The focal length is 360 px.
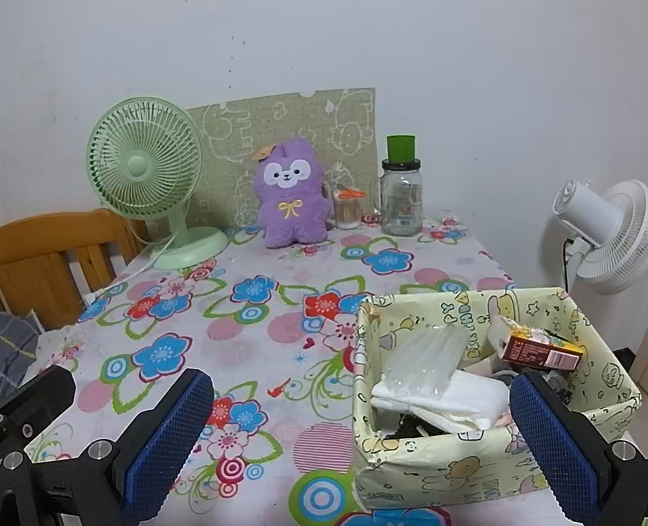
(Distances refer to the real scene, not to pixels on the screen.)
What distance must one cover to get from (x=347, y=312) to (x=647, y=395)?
1387 mm

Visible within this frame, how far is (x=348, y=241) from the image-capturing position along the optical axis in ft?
2.217

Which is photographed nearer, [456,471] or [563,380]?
[456,471]

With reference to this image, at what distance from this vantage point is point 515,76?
65.1 centimetres

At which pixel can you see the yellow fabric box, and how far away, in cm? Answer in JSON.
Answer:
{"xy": [480, 470], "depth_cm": 17.2}

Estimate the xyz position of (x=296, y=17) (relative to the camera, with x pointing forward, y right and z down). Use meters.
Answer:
(0.615, -0.070, -0.506)

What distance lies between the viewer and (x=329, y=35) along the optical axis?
63.3 centimetres

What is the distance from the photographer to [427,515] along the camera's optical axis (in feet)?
0.688

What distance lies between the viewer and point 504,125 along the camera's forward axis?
70.6cm

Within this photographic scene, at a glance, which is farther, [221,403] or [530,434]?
[221,403]

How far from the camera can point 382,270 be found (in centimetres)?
56.0

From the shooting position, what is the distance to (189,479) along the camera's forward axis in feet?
0.845

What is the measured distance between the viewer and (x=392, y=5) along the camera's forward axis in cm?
59.9

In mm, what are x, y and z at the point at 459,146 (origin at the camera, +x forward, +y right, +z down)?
(733, 299, -265)

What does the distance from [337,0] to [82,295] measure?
1.014 meters

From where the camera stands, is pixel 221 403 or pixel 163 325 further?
pixel 163 325

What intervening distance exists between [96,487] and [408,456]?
0.159 meters

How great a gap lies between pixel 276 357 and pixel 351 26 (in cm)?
64.6
